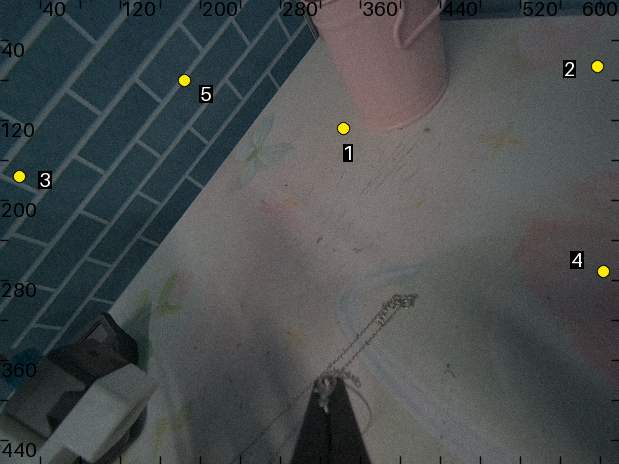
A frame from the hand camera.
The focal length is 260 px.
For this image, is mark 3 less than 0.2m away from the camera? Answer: No.
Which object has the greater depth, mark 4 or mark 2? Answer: Seen from the camera, of mark 4 and mark 2 the further one is mark 2.
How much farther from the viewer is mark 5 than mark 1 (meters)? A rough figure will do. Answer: The range offset of mark 5 beyond mark 1 is 0.09m.
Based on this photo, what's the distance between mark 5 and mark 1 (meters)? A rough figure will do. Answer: Mark 5 and mark 1 are 0.26m apart.
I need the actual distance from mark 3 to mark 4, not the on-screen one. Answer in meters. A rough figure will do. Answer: Going straight from mark 3 to mark 4 covers 0.56m.
